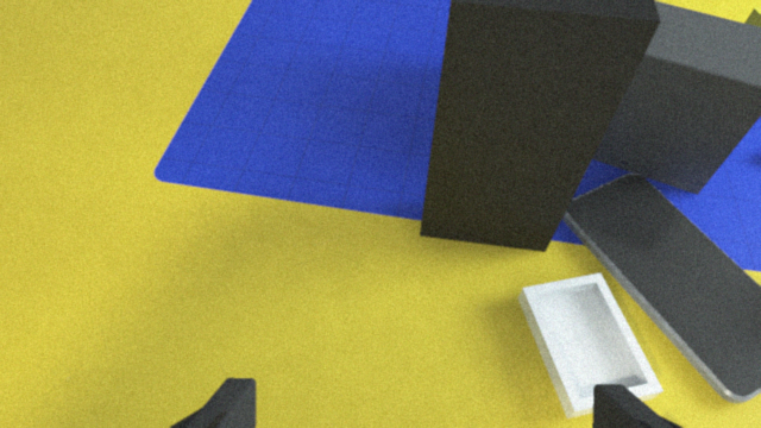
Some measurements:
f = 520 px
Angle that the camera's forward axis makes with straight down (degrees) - 36°
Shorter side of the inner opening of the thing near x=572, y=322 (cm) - 4.0 centimetres
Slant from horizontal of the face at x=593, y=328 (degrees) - 0°
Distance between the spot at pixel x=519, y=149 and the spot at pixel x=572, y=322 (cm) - 11.2 centimetres
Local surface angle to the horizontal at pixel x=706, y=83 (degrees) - 90°
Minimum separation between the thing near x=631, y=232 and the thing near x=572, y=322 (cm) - 1.3 centimetres
